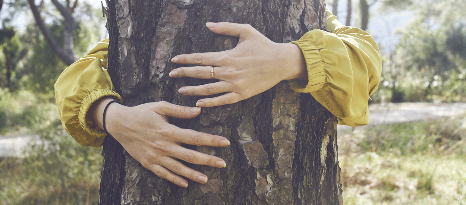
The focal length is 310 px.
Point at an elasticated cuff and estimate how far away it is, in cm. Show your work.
Pixel: (311, 68)
Edge pixels: (309, 92), (310, 42)
Size in pixels = √((310 - 309)² + (92 - 42)²) = 50 px
True size ≈ 7.8 cm
Depth = focal length · true size / size in pixels = 310 · 7.8 / 50 = 48.4 cm
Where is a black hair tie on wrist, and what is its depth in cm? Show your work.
Pixel: (105, 112)
Edge pixels: (103, 130), (112, 100)
Size in pixels = √((112 - 103)² + (130 - 100)²) = 31 px
True size ≈ 5.3 cm
Depth = focal length · true size / size in pixels = 310 · 5.3 / 31 = 53.0 cm
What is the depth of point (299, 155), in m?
0.556
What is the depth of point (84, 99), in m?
0.534
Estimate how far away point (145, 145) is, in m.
0.512
